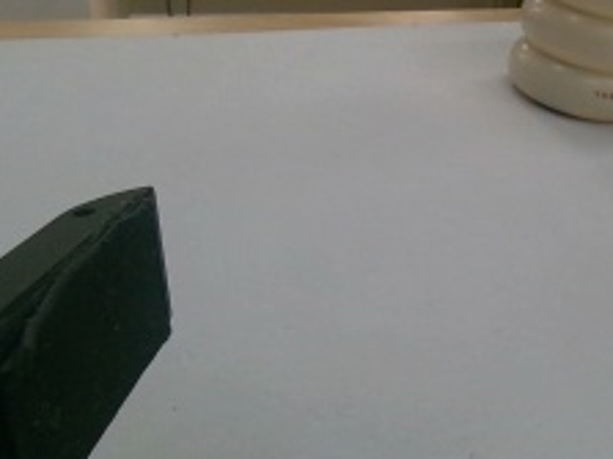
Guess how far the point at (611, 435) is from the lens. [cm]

17.2

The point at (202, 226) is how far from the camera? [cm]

24.4

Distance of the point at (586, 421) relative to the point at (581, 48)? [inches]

9.7

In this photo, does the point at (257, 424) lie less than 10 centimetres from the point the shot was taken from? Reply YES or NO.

NO

